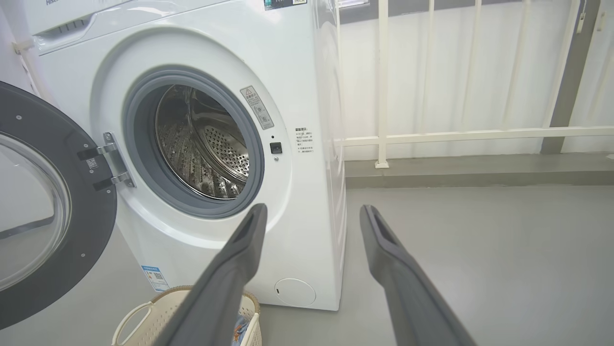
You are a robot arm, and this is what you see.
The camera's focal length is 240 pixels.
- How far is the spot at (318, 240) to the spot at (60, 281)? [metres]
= 0.549
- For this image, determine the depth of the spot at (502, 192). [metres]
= 1.058
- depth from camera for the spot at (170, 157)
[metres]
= 0.687
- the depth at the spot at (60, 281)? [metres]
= 0.472
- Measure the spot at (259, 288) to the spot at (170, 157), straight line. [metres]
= 0.450
